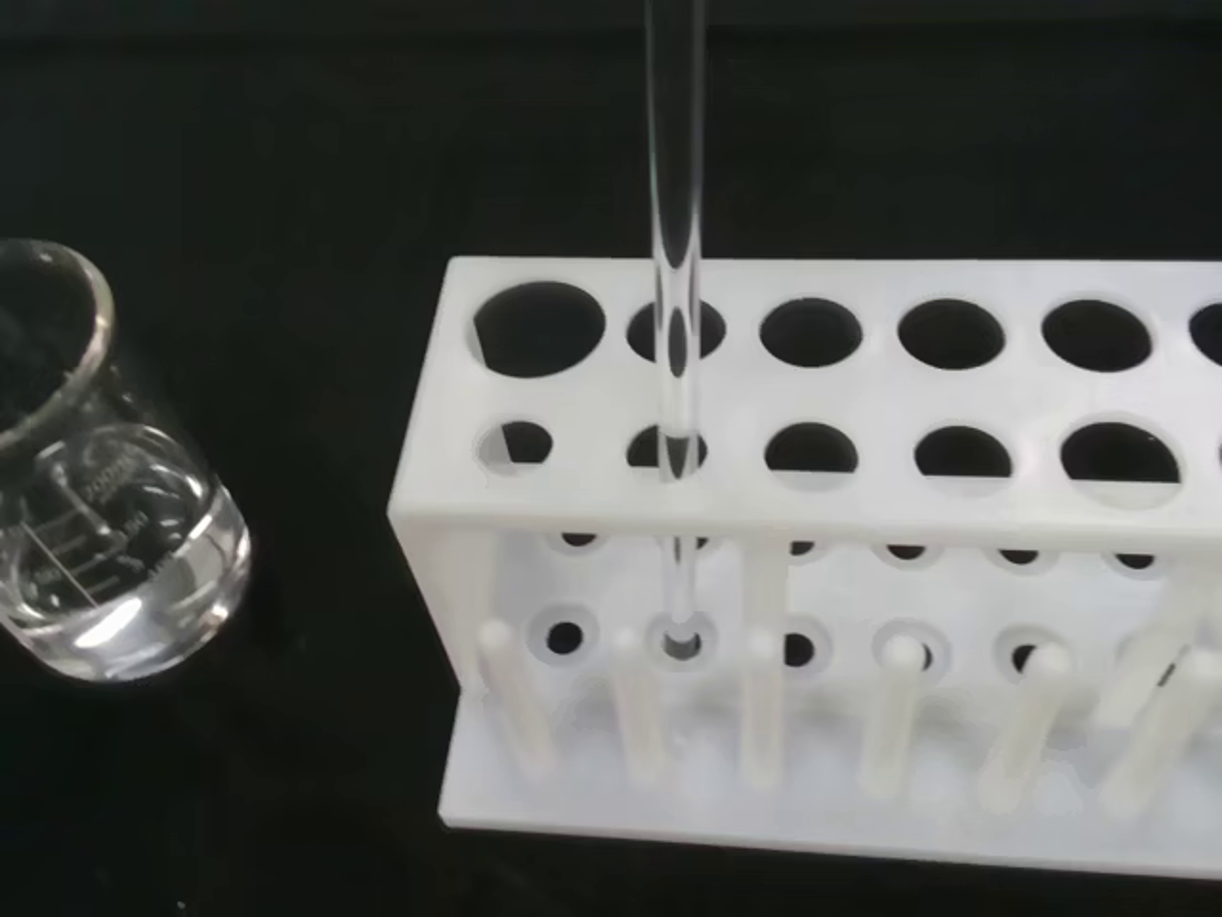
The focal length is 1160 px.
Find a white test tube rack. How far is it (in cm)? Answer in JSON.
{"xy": [438, 478], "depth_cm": 23.0}
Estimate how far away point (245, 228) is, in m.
0.409
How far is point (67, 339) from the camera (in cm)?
28.6
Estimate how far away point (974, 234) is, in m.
0.380
